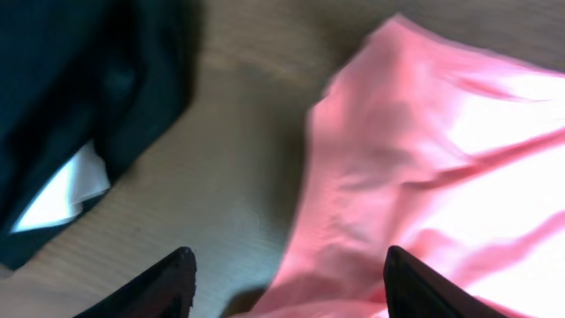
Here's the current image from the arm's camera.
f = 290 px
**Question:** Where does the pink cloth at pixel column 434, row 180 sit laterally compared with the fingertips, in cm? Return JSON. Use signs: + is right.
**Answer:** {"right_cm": 9.9}

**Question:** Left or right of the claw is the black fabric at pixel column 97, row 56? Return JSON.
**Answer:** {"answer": "left"}

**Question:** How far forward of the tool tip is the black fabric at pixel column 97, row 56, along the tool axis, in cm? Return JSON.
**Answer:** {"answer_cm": 8.9}

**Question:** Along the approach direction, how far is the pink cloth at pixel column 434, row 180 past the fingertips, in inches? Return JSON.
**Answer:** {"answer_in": 3.6}

